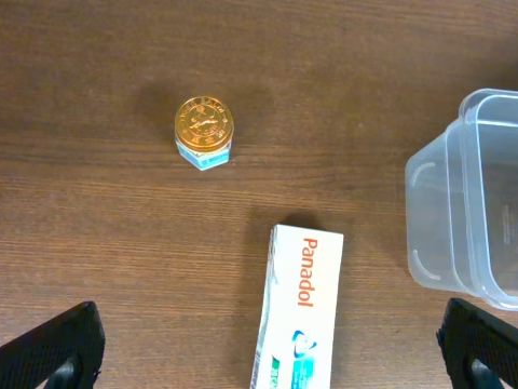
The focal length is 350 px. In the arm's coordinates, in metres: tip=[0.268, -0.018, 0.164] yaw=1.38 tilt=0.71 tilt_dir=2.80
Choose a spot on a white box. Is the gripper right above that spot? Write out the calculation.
White box: pixel (291, 366)
Spot straight below the gripper: (244, 295)
Offset right in the image ≈ 0.031 m
Offset up in the image ≈ -0.044 m
Image right, in the arm's axes = (cos(yaw), sin(yaw)) = (cos(1.38), sin(1.38)) = (0.190, 0.982)
Image up, in the arm's axes = (-sin(yaw), cos(yaw)) = (-0.982, 0.190)
Move = offset right * image right + offset up * image up = 0.031 * (0.190, 0.982) + (-0.044) * (-0.982, 0.190) = (0.049, 0.022) m
Target = tip + move = (0.268, -0.018) + (0.049, 0.022) = (0.317, 0.004) m
Distance to move = sqrt(0.049^2 + 0.022^2) = 0.054 m
Lined up (within 0.02 m)? 0.054 >= 0.02, so no
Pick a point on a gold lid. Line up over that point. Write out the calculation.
Gold lid: pixel (203, 124)
Spot straight below the gripper: (244, 295)
Offset right in the image ≈ -0.034 m
Offset up in the image ≈ 0.113 m
Image right, in the arm's axes = (cos(yaw), sin(yaw)) = (cos(1.38), sin(1.38)) = (0.190, 0.982)
Image up, in the arm's axes = (-sin(yaw), cos(yaw)) = (-0.982, 0.190)
Move = offset right * image right + offset up * image up = -0.034 * (0.190, 0.982) + 0.113 * (-0.982, 0.190) = (-0.117, -0.012) m
Target = tip + move = (0.268, -0.018) + (-0.117, -0.012) = (0.151, -0.030) m
Distance to move = sqrt((-0.117)^2 + (-0.012)^2) = 0.118 m
Lined up before the move (within 0.02 m)? 0.118 >= 0.02, so no
